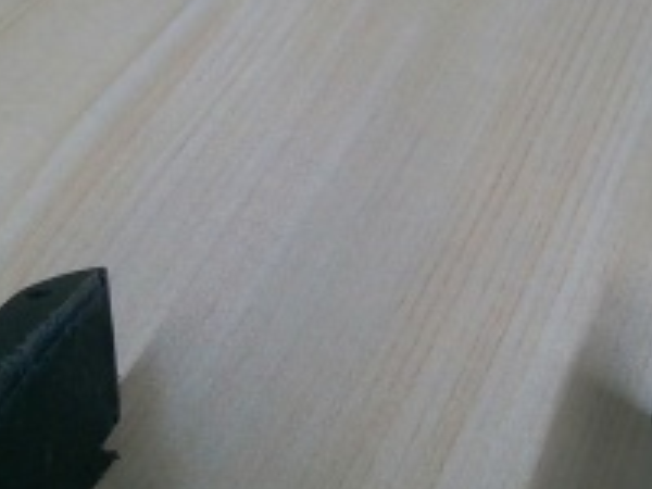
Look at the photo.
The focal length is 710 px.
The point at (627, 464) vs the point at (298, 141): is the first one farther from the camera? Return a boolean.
false
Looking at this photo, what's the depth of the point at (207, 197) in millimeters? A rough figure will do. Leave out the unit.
122
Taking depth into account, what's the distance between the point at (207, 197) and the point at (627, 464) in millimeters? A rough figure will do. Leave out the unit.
78
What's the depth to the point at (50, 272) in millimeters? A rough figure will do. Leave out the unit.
115
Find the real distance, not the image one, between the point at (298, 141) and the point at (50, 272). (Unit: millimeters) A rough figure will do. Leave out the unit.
48
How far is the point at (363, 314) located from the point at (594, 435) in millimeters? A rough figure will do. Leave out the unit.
39
